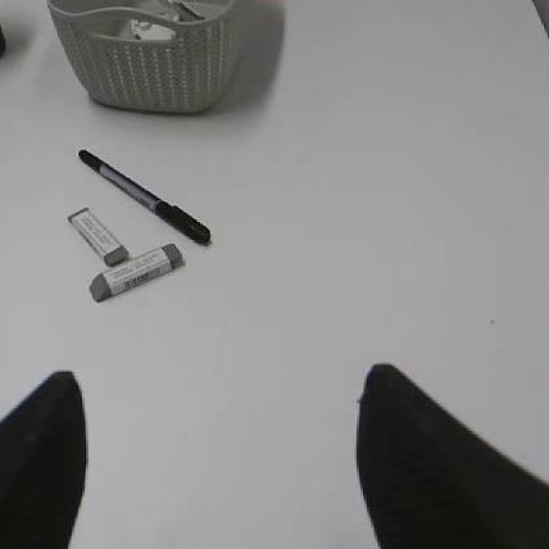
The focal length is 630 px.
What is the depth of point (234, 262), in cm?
43.6
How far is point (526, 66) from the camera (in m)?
0.563
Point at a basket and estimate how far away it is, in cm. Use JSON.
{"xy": [181, 73], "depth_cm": 49.1}
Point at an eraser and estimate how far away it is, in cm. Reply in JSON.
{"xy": [155, 263], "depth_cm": 42.4}
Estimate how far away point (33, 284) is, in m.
0.428
